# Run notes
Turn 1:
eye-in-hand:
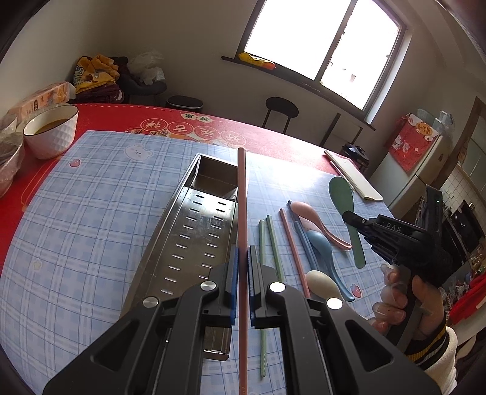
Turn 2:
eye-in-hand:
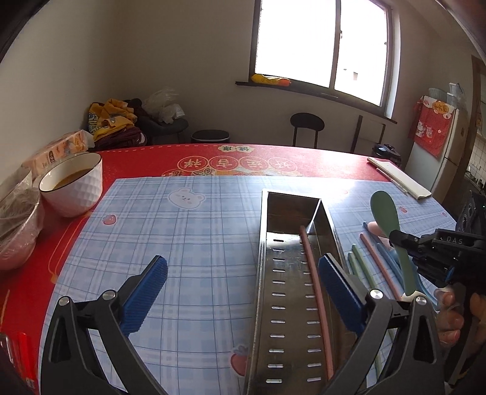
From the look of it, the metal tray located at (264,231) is 20 cm from the camera.
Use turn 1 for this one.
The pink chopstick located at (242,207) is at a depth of 14 cm.
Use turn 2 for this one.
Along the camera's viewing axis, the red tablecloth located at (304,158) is 51 cm out.
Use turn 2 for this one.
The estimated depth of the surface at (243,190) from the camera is 34 cm.
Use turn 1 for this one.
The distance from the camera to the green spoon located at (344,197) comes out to 26 cm.
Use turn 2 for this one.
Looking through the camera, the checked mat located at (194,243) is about 23 cm away.
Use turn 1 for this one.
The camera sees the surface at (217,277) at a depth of 8 cm.
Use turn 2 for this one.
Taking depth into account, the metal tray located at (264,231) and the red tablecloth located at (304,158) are 38 cm apart.
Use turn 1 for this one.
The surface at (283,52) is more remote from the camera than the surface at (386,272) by 87 cm.
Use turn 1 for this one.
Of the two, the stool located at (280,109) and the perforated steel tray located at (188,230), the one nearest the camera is the perforated steel tray.
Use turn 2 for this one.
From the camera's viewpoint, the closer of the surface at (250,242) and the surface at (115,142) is the surface at (250,242).
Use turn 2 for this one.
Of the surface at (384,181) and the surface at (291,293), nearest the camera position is the surface at (291,293).
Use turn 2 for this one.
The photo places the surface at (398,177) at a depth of 47 cm.
